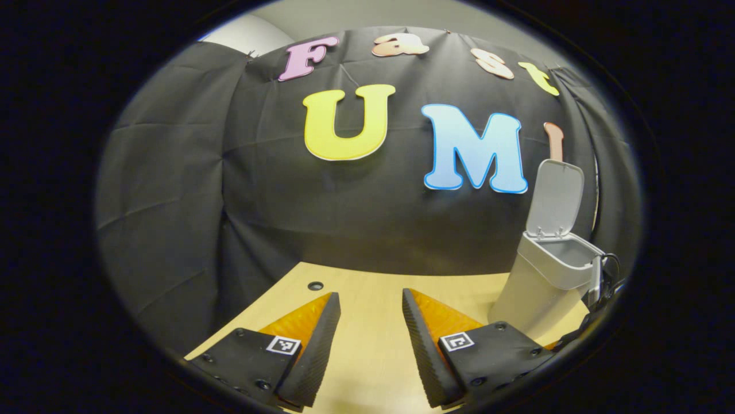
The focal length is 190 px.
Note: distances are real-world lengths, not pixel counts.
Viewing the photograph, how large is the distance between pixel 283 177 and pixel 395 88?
57.7cm

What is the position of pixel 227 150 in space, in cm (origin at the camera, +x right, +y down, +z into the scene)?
(-73.6, -36.3, 69.0)

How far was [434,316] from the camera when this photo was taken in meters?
0.093

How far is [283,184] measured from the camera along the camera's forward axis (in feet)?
2.190

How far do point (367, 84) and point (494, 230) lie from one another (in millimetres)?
771

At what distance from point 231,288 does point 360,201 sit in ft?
3.235

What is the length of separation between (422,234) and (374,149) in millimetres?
365

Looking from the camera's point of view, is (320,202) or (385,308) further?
(320,202)

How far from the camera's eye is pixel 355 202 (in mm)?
631

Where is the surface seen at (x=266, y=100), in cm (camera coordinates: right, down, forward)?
(-47.8, -58.9, 60.7)

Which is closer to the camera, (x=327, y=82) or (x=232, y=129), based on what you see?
(x=327, y=82)

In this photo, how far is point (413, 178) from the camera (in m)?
0.580

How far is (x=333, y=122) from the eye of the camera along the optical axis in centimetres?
57.0

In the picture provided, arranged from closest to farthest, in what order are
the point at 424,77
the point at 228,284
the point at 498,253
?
the point at 424,77 → the point at 498,253 → the point at 228,284

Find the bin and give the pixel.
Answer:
[540,276]

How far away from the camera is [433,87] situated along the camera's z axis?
487 mm

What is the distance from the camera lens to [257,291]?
32.60 inches

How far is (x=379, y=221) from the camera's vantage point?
2.069 ft
